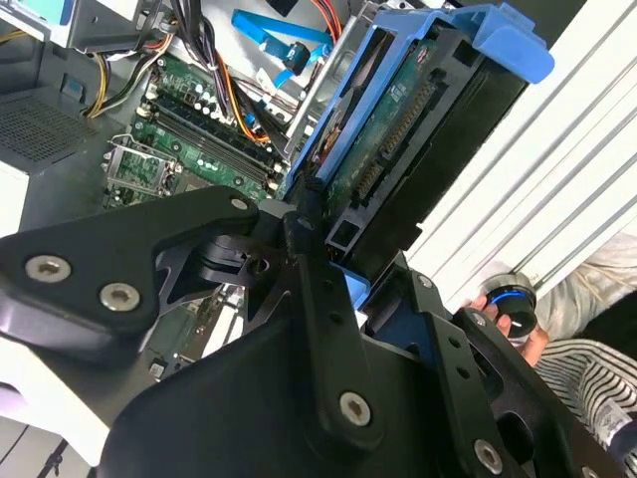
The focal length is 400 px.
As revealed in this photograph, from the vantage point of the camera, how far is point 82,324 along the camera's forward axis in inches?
2.37

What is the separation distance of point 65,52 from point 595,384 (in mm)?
905

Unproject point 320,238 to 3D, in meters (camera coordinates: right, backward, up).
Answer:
(0.001, -0.114, 0.000)

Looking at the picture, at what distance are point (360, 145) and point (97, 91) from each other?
391 millimetres

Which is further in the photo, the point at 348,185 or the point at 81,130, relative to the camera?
the point at 81,130

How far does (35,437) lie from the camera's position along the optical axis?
132.0 cm

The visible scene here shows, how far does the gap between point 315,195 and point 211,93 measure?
0.30 m

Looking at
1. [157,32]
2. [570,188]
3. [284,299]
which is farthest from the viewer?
[570,188]

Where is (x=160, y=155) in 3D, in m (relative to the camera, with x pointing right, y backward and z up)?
(-0.168, -0.425, 0.088)

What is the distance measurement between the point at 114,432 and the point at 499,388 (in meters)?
0.09

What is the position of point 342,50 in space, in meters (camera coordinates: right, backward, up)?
(0.017, -0.250, 0.119)

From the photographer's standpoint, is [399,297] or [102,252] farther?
[399,297]

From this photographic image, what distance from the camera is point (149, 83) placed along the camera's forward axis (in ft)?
1.29

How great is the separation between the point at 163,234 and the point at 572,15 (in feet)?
0.79

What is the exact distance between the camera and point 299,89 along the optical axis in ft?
1.11

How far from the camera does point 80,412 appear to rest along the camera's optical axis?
60mm

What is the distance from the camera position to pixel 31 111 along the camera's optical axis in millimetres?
361

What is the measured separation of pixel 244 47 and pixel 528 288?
42.9 centimetres

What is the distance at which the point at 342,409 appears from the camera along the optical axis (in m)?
0.06

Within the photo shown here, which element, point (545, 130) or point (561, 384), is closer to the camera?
point (545, 130)

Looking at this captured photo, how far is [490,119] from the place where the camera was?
0.340 ft

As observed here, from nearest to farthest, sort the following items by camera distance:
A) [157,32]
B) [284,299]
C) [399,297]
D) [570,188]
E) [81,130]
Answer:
[284,299]
[399,297]
[157,32]
[81,130]
[570,188]

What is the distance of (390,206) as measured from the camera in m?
0.12
